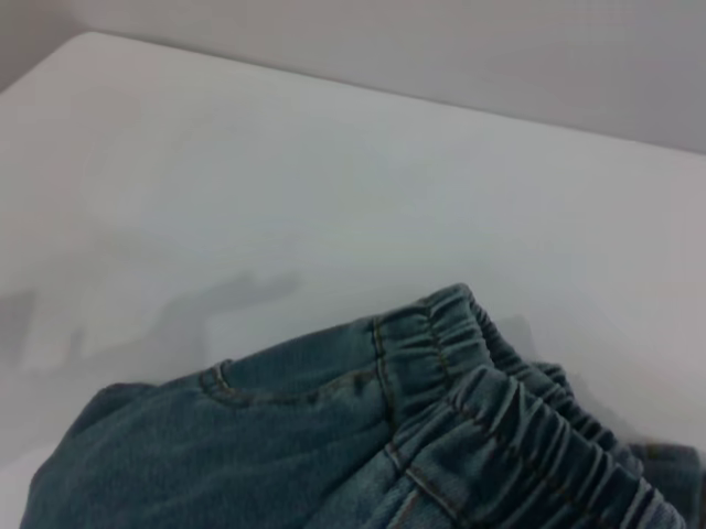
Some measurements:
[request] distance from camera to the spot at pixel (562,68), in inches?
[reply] Looks like 13.5 inches.
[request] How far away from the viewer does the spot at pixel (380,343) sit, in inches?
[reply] Roughly 12.0 inches from the viewpoint.
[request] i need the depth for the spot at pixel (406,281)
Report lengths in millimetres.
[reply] Depth: 342 millimetres.
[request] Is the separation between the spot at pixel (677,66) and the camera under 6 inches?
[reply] no
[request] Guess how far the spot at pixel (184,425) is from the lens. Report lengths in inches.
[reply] 11.7 inches from the camera.
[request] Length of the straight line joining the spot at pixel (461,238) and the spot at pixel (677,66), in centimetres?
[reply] roughly 12.6 centimetres
